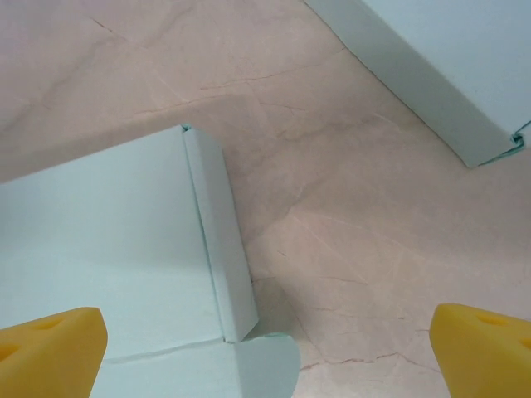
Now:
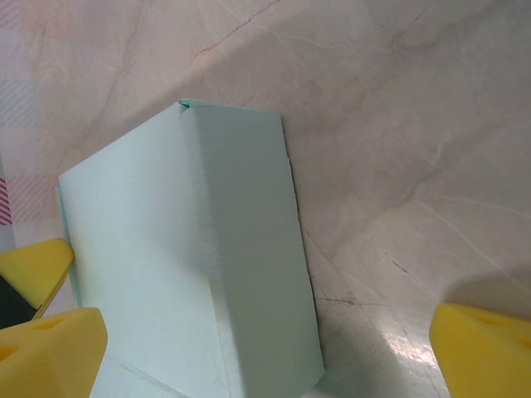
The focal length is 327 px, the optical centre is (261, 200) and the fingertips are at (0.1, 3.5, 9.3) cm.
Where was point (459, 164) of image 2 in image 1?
[310, 196]
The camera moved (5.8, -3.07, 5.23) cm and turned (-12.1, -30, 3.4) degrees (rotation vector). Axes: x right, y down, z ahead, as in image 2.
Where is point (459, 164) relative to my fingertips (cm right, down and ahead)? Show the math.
Match in image 1: (310, 196)
Lens distortion: small
Corrected for the turn = (310, 196) rotated by (12.1, 30, -3.4) degrees = (524, 103)
Shift in x = 524 - 459 = 65 px
Pixels from centre = 524 - 261 = 263 px
Depth = (focal length * move right - pixels from centre * move ahead) / shift = (327 * 5.8 - 263 * 5.23) / 65 = (1896.6 - 1375.49) / 65 = 521.11 / 65 = 8.0 cm
Right of the camera = (x - centre x) * depth / focal length = (459 - 261) * 8.0 / 327 = 4.8 cm
Down from the camera = (y - centre y) * depth / focal length = (164 - 200) * 8.0 / 327 = -0.9 cm
From the fingertips = (right, down, depth) - fingertips = (4.8, -0.9, 8.0) - (0.1, 3.5, 9.3) = (4.7, -4.4, -1.3) cm
If I closed now, would that point be between the fingertips? no
